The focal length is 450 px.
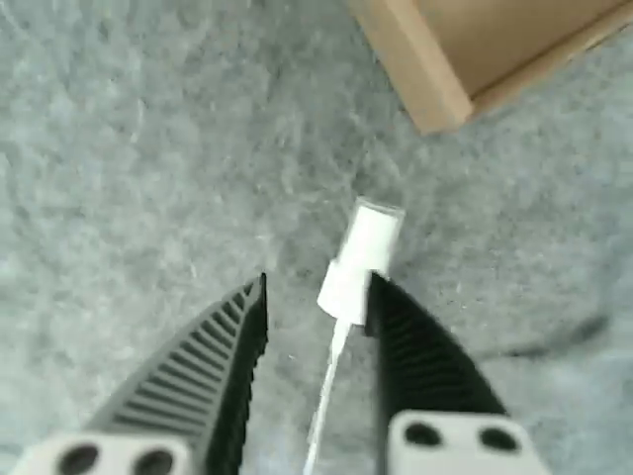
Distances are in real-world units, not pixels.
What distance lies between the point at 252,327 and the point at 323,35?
9.9 cm

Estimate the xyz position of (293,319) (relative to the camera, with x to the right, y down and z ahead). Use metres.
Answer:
(-0.008, 0.029, 0.170)

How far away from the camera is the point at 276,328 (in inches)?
6.72

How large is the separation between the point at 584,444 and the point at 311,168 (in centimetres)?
15.2

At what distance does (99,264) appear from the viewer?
0.169m

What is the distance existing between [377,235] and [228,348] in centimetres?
7.5

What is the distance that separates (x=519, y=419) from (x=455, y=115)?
0.128 metres

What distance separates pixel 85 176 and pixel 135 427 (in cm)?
11.3

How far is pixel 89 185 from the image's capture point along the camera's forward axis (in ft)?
0.535

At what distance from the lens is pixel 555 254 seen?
16.1 cm

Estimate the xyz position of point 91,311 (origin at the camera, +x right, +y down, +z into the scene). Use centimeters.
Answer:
(-8.7, 2.6, 17.3)

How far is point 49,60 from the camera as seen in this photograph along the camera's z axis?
0.509 ft

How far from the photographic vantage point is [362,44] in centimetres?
14.9

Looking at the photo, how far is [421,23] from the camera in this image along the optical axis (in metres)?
0.106

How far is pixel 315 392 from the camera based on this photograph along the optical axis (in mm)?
175

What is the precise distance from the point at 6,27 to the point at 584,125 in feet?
0.660

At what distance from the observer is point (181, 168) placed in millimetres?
160

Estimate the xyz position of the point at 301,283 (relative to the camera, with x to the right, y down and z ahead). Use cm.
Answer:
(-0.5, 1.5, 16.7)
